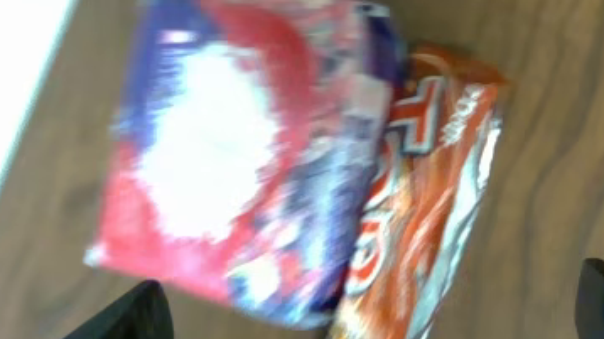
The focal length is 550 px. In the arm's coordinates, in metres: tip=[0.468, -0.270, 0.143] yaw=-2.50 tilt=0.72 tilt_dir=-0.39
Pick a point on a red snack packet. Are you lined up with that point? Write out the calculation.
Red snack packet: pixel (442, 130)
Spot straight below the gripper: (504, 259)
Offset right in the picture: about -0.013 m
Offset up in the picture: about 0.049 m
Picture right, in the arm's axes = (cos(yaw), sin(yaw)) = (cos(-2.50), sin(-2.50)) = (-0.801, -0.598)
Picture up, in the arm's axes = (-sin(yaw), cos(yaw)) = (0.598, -0.801)
Move = offset right * picture right + offset up * picture up = -0.013 * (-0.801, -0.598) + 0.049 * (0.598, -0.801) = (0.040, -0.031) m
Goal = tip + move = (0.468, -0.270) + (0.040, -0.031) = (0.508, -0.301) m
Length of the move = sqrt(0.040^2 + (-0.031)^2) = 0.051 m
Lined up (within 0.02 m)? 0.051 >= 0.02, so no
